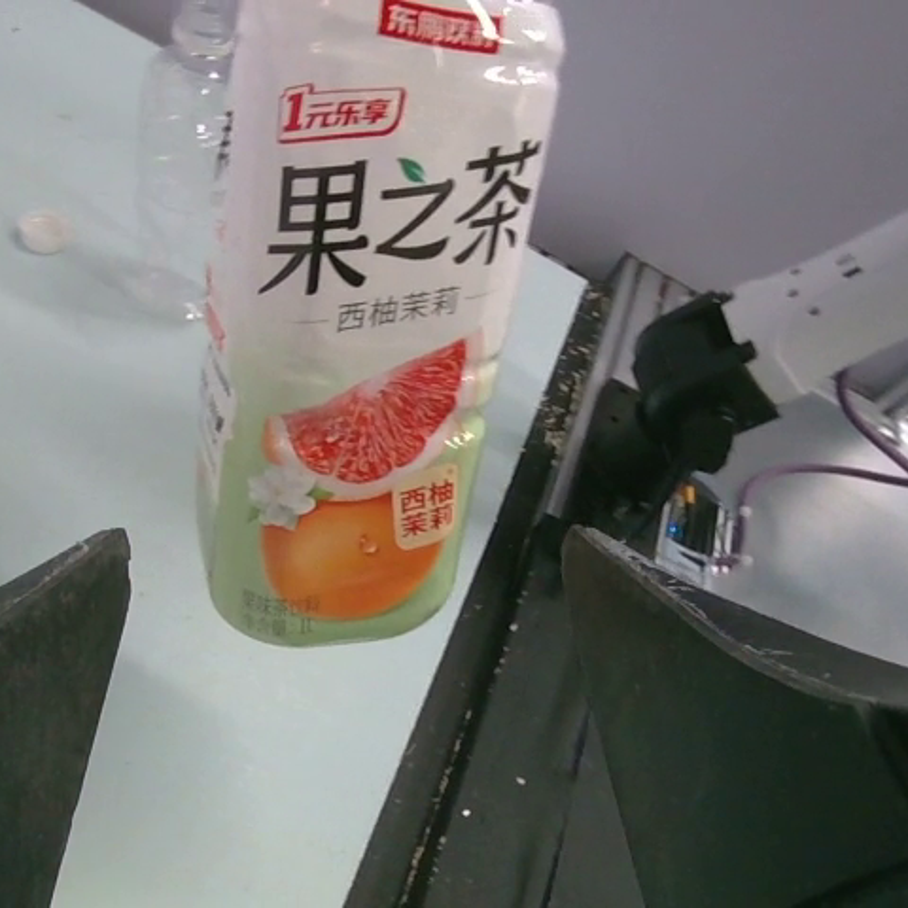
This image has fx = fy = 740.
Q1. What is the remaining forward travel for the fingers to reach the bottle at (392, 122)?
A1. ~0.069 m

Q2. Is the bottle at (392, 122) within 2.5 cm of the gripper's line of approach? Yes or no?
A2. No

